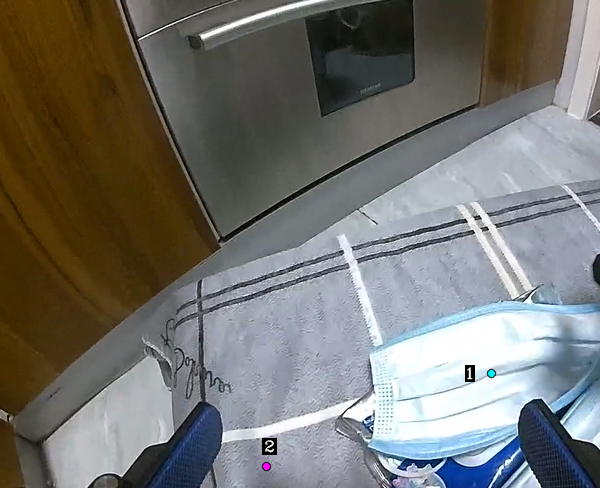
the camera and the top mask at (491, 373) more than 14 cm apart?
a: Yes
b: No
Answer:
a
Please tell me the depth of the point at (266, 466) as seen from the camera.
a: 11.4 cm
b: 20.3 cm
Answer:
b
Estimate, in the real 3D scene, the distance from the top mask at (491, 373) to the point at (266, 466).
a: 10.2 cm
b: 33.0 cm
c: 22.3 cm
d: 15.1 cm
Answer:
d
